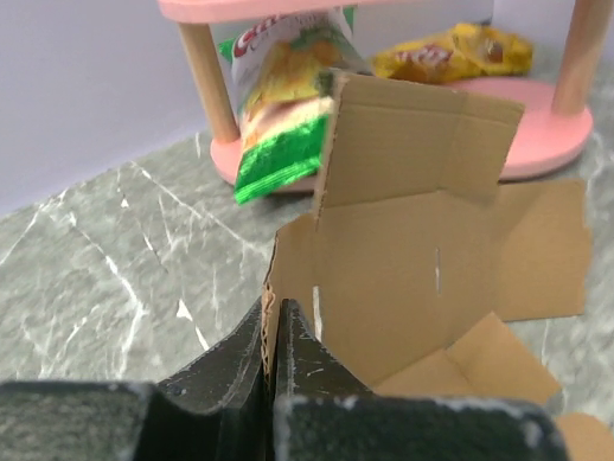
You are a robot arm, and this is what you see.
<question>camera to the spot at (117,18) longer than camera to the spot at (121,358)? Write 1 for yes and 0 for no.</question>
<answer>1</answer>
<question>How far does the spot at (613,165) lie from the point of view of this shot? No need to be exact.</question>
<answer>45 centimeters</answer>
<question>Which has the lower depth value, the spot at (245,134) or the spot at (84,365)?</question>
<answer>the spot at (84,365)</answer>
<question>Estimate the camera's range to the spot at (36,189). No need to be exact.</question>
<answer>56 centimeters</answer>
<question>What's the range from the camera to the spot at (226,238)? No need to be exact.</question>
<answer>45 centimeters</answer>
